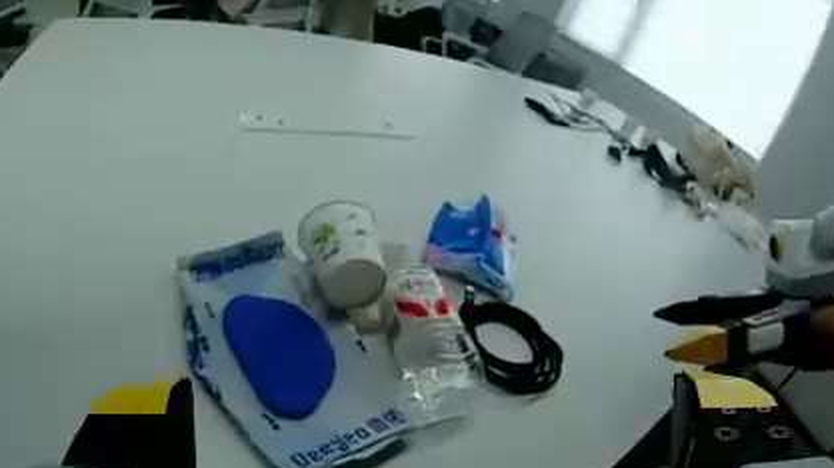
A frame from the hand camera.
* **width across the paper cup located at (x=341, y=245):** 5.9 cm
* **the paper cup located at (x=341, y=245) longest dimension:** 9.5 cm
